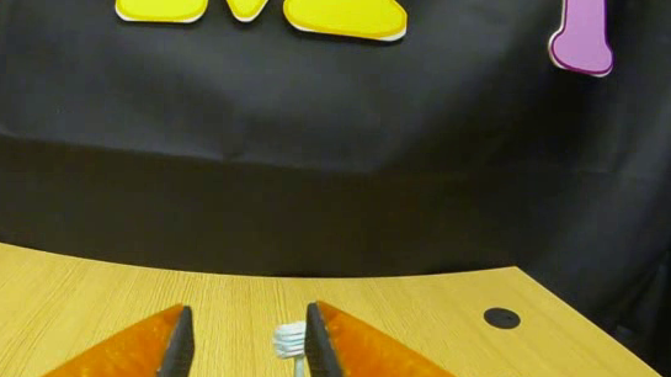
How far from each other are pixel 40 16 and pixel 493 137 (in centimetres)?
64.9

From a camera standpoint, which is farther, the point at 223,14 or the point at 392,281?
the point at 392,281

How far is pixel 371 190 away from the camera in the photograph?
52.8 cm

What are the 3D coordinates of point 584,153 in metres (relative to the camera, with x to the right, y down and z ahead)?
(0.456, -0.057, 0.612)

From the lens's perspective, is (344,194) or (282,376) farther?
(344,194)

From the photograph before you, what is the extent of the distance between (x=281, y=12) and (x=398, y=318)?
44.9 cm

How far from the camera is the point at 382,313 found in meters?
0.482

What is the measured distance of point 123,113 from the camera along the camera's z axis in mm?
405

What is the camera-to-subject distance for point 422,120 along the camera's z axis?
521 millimetres

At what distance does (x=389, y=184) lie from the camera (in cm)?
53.3

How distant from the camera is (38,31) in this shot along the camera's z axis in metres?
0.340

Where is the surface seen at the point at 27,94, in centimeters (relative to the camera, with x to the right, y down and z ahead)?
(-37.0, -12.5, 35.9)

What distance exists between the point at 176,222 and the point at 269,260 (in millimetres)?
138

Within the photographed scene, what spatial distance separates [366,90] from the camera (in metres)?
0.483

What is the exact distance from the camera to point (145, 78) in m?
0.401

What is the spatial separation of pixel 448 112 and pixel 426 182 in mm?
115

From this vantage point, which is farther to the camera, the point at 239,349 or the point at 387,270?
the point at 387,270

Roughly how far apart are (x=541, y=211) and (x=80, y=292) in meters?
0.711

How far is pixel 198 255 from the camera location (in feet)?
1.619

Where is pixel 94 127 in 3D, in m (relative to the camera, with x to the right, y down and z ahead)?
(-0.284, -0.079, 0.398)

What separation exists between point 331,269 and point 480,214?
25.0cm
